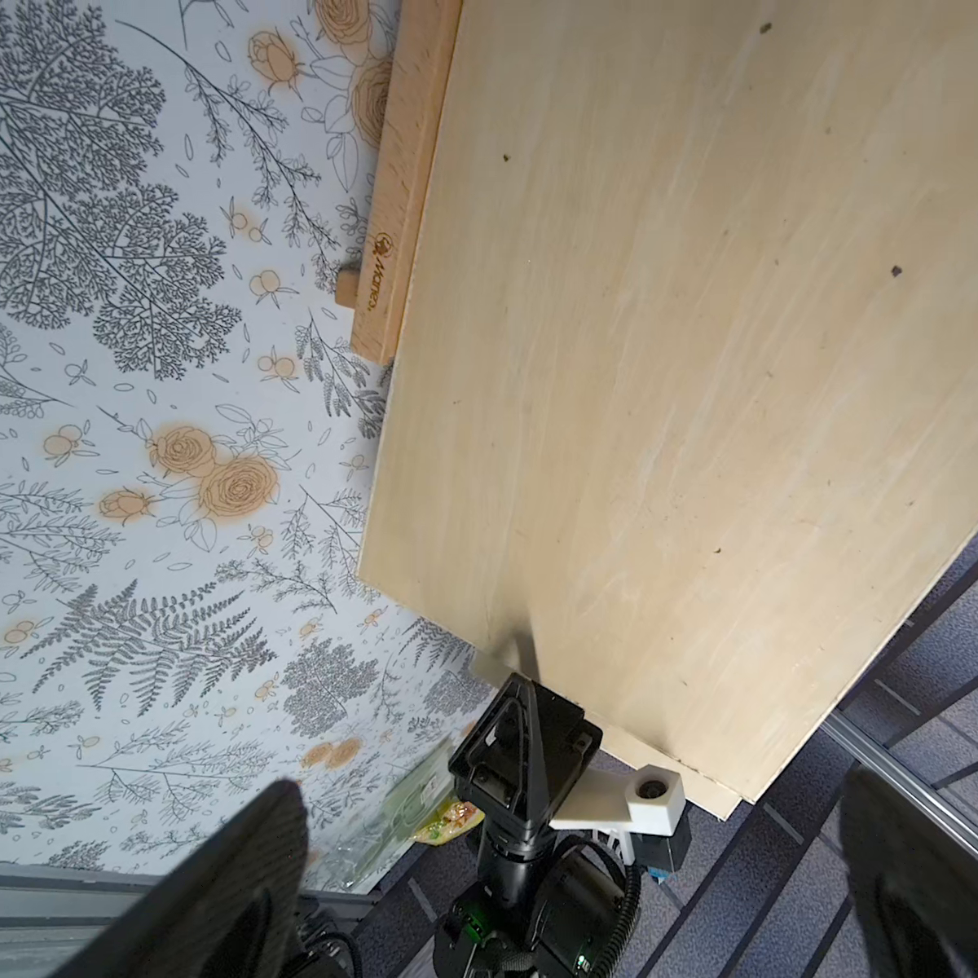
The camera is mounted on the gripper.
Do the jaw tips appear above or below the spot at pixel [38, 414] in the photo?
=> below
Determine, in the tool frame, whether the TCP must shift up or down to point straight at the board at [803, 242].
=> up
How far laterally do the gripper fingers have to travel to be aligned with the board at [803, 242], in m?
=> right: 0.096 m
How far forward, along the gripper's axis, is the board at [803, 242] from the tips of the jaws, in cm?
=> approx. 17.6 cm
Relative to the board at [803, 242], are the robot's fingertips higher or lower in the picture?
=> lower
